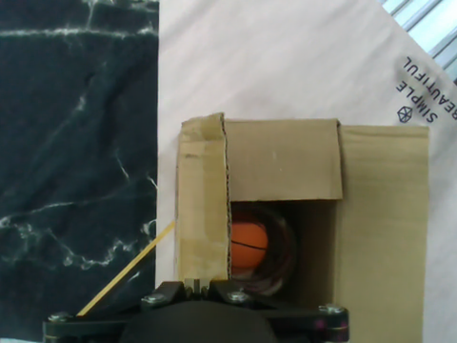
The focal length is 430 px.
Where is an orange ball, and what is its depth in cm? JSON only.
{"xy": [249, 234], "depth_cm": 38.3}
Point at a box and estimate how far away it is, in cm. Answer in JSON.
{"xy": [340, 174], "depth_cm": 30.0}
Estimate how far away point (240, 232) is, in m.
0.380
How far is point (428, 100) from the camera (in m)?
0.455
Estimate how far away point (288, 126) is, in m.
0.305
